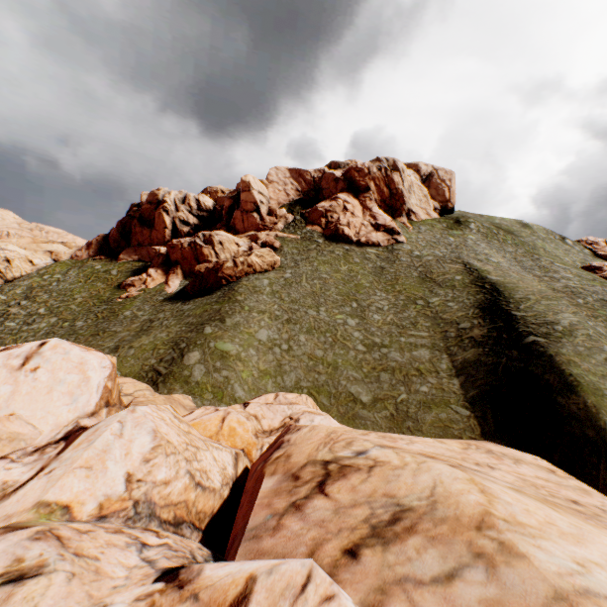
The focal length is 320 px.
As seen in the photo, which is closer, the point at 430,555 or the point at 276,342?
the point at 430,555

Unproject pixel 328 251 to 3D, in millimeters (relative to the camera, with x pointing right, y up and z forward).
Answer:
(3442, 7310, 44227)

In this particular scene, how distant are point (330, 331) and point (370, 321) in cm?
455

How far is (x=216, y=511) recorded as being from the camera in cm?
848

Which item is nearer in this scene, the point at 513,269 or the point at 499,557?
the point at 499,557

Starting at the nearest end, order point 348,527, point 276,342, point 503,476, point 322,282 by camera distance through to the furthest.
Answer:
point 348,527 < point 503,476 < point 276,342 < point 322,282

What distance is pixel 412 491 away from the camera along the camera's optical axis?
5.63 metres

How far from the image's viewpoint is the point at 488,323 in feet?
88.6

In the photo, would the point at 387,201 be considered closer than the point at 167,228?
No

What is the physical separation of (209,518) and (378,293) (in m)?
30.8

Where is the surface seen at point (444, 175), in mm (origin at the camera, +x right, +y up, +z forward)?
(27657, 25134, 62662)

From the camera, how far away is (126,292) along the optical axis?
40462 millimetres

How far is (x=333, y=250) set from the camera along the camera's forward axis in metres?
44.5

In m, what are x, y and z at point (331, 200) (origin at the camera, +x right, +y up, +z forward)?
(4.54, 16.89, 52.20)

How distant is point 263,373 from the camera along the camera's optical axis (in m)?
24.4

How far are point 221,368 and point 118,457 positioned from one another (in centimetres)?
1679

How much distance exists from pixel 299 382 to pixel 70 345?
1620 cm

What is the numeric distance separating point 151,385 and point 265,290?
15197 millimetres

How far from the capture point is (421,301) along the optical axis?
34.1 metres

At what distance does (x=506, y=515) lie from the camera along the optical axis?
4.60m

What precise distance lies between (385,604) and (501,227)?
68889mm

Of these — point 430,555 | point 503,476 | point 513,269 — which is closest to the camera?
point 430,555

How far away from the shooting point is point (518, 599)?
3393 millimetres
